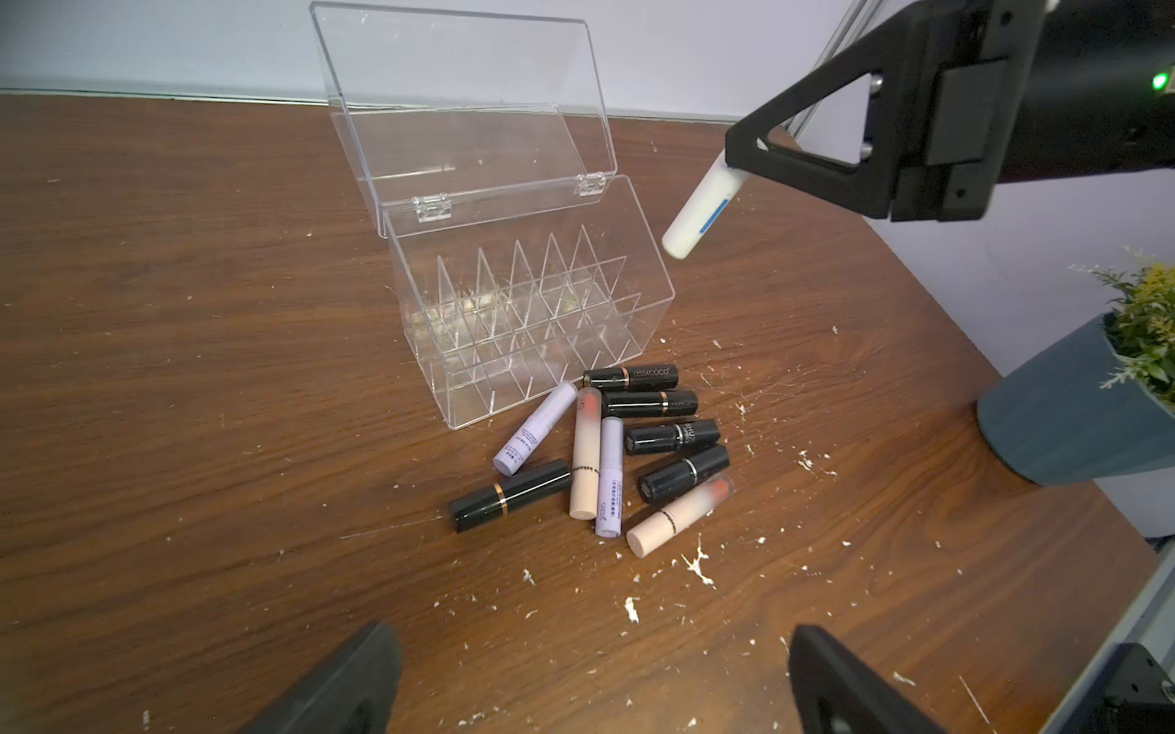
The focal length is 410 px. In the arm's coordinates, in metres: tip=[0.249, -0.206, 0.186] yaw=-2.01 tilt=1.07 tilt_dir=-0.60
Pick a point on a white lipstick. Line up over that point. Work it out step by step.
White lipstick: pixel (702, 206)
Spot straight below the gripper: (504, 665)
Offset right in the image ~ 0.069 m
Offset up in the image ~ 0.195 m
Image right, in the arm's axes = (cos(yaw), sin(yaw)) = (cos(-2.01), sin(-2.01)) = (-0.425, -0.905)
Image up, in the arm's axes = (-sin(yaw), cos(yaw)) = (0.905, -0.425)
Move = offset right * image right + offset up * image up = 0.069 * (-0.425, -0.905) + 0.195 * (0.905, -0.425) = (0.147, -0.145) m
Goal = tip + move = (0.249, -0.206) + (0.147, -0.145) = (0.396, -0.351) m
Distance to move = sqrt(0.147**2 + (-0.145)**2) = 0.206 m
Already lined up (within 0.02 m)? 0.206 >= 0.02, so no
